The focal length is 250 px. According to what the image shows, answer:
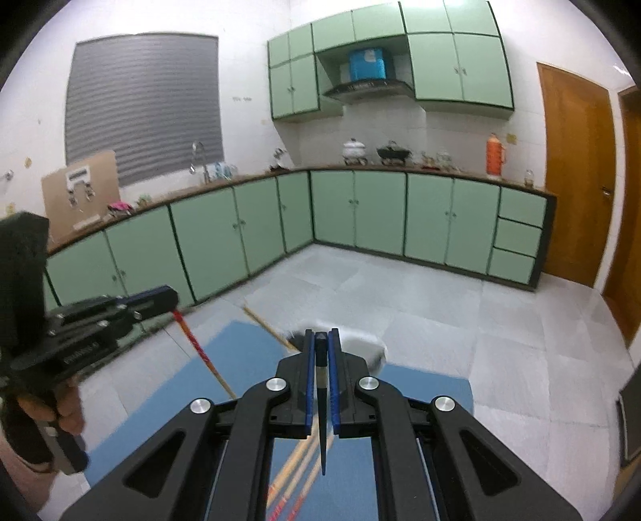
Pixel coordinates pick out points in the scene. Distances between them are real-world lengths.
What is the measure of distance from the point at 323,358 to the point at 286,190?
205.2 cm

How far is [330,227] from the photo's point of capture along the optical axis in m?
2.32

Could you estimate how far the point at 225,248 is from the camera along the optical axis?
163.0 cm

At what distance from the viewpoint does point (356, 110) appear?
7.004 ft

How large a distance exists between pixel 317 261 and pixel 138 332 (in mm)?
1523

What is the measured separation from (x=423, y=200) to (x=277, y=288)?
4.170 ft

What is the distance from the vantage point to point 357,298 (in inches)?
61.76

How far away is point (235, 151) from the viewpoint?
203.5 cm

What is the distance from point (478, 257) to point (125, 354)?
2539mm

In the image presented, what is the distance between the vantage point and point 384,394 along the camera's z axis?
6.8 cm

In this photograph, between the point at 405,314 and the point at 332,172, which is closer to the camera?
the point at 405,314

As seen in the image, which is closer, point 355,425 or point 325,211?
point 355,425

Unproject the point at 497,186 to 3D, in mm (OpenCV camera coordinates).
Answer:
(1218, -591, 1297)

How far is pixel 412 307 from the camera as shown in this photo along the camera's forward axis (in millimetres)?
1433

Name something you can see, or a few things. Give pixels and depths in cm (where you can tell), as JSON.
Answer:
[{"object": "white two-cup holder", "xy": [363, 345], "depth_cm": 35.3}, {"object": "black chopstick", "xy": [321, 393]}, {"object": "wooden utensil handle", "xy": [259, 320]}]

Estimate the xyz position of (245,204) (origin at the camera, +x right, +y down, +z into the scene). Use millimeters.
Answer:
(-544, -492, 1683)

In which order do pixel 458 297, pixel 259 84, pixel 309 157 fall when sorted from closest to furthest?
pixel 458 297 < pixel 259 84 < pixel 309 157

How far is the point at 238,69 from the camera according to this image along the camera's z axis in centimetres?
170.2
